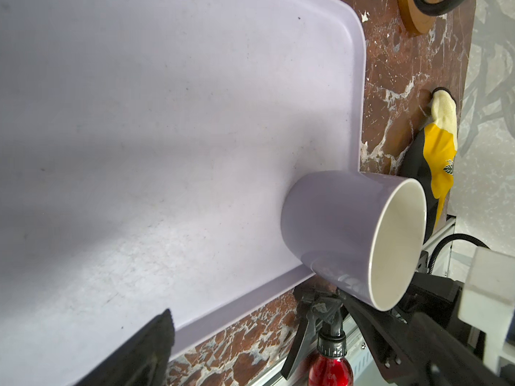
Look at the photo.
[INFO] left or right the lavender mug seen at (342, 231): right
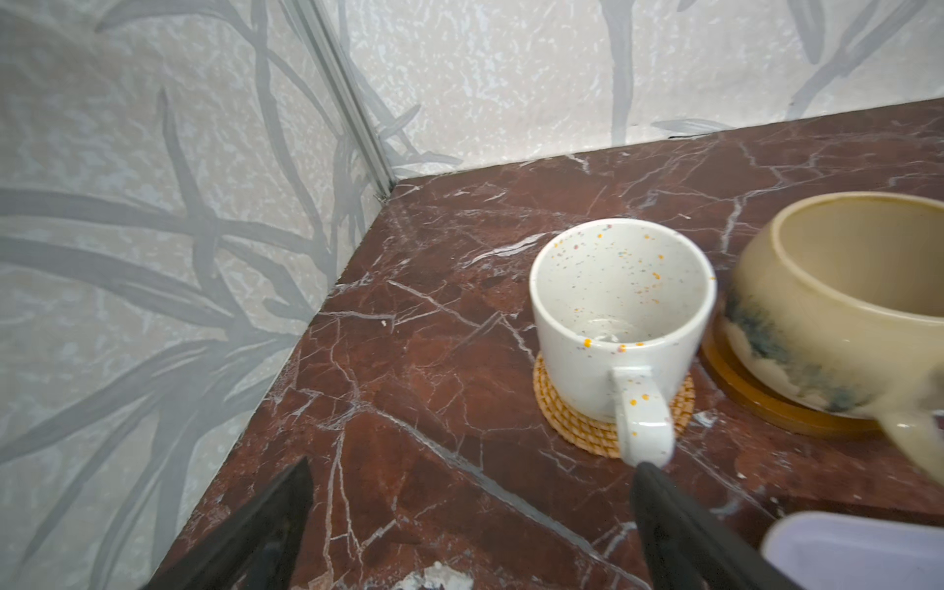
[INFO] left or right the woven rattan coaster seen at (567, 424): right
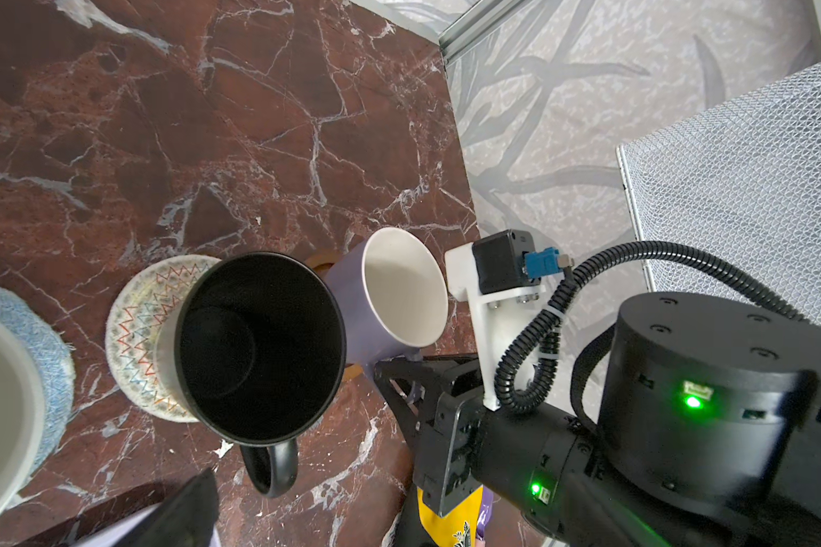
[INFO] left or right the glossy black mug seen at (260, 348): left
